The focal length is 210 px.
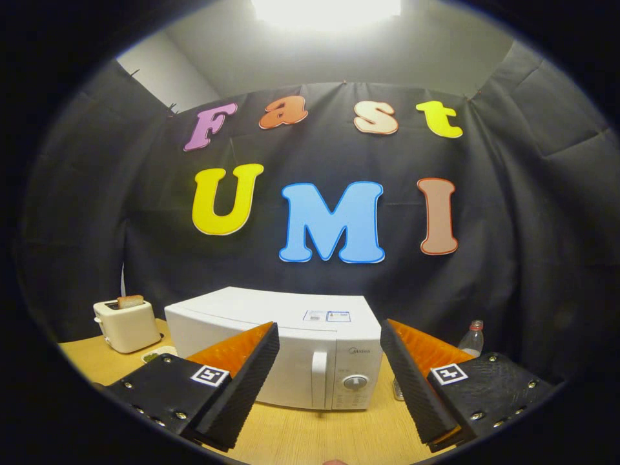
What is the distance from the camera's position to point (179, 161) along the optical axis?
2.610ft

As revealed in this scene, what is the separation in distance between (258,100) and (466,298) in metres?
1.31

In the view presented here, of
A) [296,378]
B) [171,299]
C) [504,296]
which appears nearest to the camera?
[296,378]

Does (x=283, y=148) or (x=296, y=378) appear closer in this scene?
(x=296, y=378)

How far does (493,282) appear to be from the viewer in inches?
19.35

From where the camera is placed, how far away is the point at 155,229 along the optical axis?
73.3 cm

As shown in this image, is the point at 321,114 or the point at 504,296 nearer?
the point at 504,296

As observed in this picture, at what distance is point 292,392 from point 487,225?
0.79 metres

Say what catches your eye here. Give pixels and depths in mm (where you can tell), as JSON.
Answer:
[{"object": "small plate", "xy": [159, 352]}, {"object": "round dial", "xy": [355, 382], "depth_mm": 238}]

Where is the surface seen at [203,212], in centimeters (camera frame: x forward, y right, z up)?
(73.4, -41.0, 8.9)

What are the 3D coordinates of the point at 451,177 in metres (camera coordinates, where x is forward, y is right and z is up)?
(0.615, 0.499, 0.237)

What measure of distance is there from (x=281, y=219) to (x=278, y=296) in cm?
32.0

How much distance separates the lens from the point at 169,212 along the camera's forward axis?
74.3 cm

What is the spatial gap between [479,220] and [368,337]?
630 mm

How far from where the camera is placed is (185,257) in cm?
71.1

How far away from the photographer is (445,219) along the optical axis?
1.970ft

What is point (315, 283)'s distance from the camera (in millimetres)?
657

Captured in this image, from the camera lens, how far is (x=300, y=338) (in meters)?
0.26
